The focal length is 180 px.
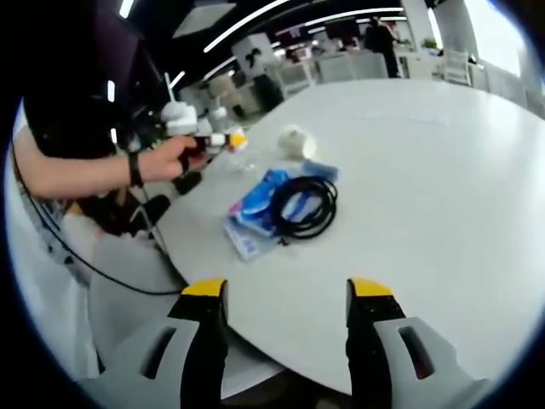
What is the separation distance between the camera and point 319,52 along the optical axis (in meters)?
2.549

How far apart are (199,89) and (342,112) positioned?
5018mm

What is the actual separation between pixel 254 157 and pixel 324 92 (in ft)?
1.899

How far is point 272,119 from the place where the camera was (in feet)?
2.323

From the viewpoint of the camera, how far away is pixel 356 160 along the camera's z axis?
32.5cm

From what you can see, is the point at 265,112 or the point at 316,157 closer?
the point at 316,157

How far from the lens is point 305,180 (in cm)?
29.9

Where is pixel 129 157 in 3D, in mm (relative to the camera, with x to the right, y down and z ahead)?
(-278, -77, 235)

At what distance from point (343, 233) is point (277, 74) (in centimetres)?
272.2

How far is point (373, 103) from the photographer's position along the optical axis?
0.496m

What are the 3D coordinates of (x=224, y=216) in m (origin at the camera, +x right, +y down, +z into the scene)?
(-0.118, 0.034, 0.363)

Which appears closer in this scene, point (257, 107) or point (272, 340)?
point (272, 340)

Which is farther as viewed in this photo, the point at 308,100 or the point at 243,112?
the point at 243,112

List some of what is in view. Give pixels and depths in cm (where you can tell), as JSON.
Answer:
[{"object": "cable", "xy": [304, 204]}, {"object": "cup", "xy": [297, 143], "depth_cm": 36.4}, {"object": "round white table", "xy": [426, 169], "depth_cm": 23.8}, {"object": "packet", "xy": [249, 217], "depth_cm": 27.4}]

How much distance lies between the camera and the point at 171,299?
248mm

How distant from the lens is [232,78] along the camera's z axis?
3629 mm

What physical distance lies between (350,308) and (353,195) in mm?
212

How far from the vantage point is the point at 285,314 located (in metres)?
0.182
